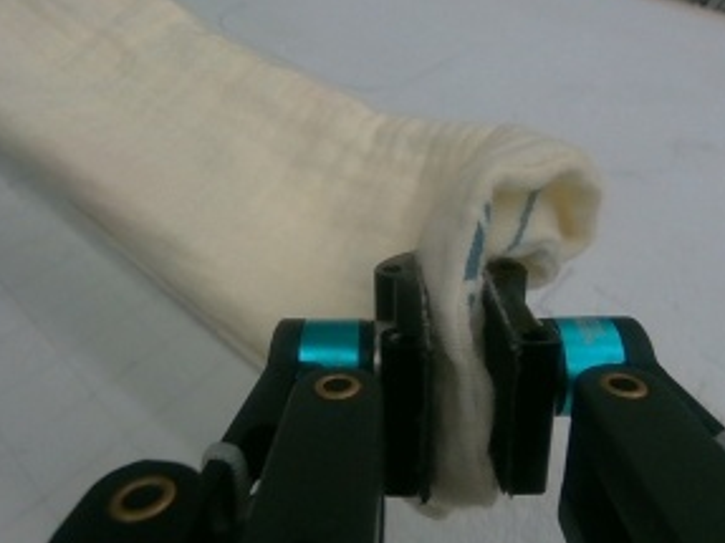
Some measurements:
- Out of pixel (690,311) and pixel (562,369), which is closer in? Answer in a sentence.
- That's pixel (562,369).
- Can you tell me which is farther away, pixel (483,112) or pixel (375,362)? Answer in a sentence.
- The farther one is pixel (483,112).
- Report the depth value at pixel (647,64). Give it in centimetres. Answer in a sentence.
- Its depth is about 30.2 cm.
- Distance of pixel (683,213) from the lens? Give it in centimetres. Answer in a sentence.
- That's 21.6 cm.
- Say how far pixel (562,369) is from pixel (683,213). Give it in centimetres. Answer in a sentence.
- The distance is about 19.0 cm.
